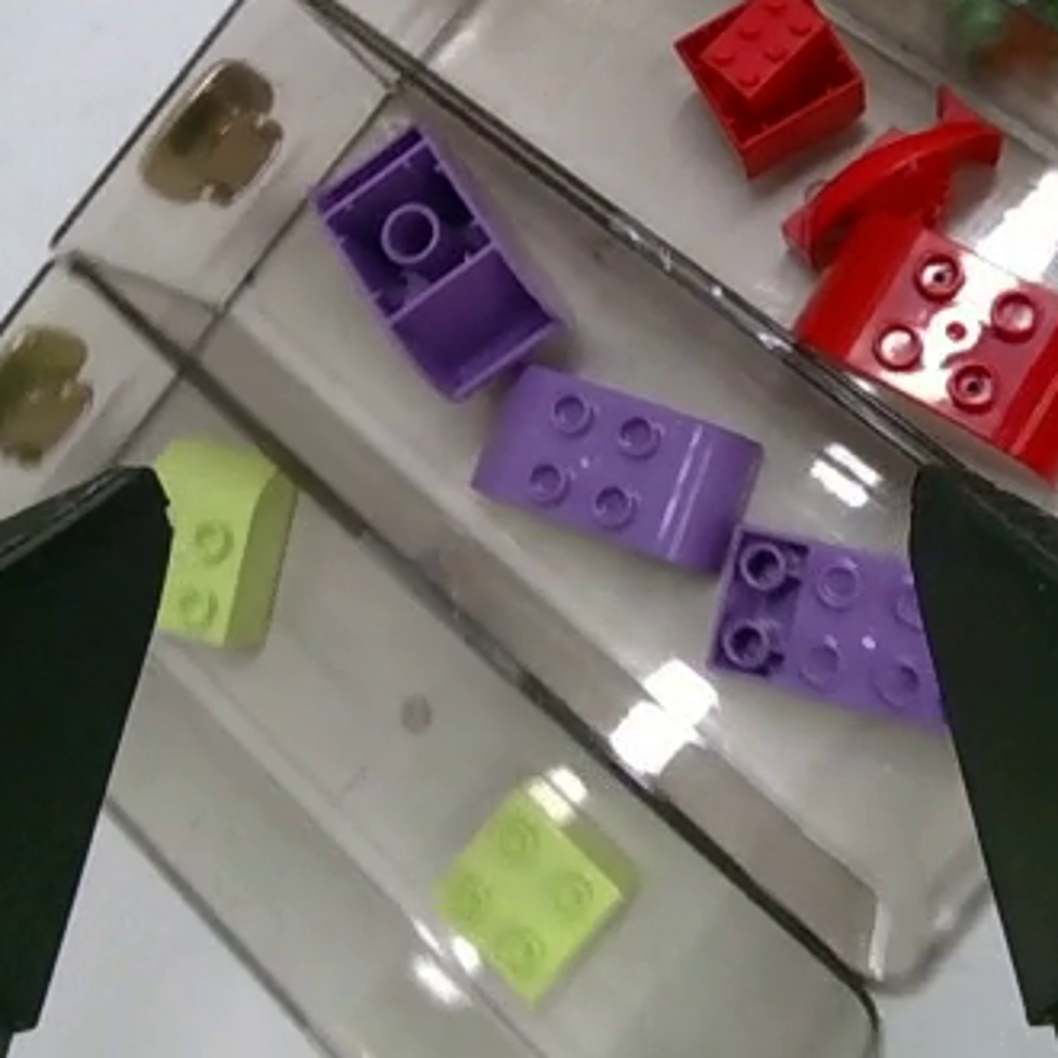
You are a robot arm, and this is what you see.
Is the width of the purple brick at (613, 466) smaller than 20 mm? No.
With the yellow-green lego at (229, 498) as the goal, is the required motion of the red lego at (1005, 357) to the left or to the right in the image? Left.
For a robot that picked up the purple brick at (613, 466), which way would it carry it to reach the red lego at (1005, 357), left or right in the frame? Right.
